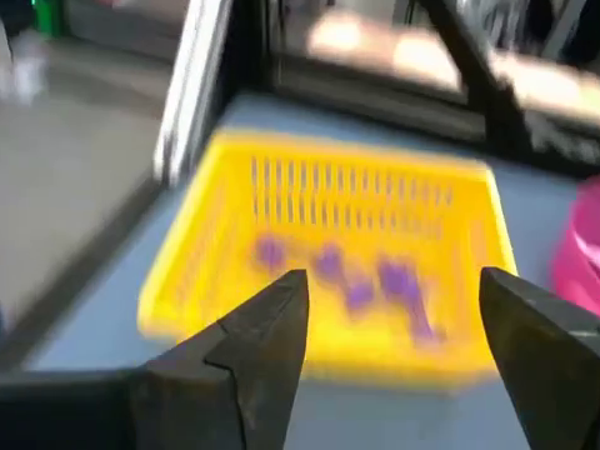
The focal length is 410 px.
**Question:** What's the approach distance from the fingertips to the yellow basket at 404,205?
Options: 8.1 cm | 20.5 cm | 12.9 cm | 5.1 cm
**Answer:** 12.9 cm

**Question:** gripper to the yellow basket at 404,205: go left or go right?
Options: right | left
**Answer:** right

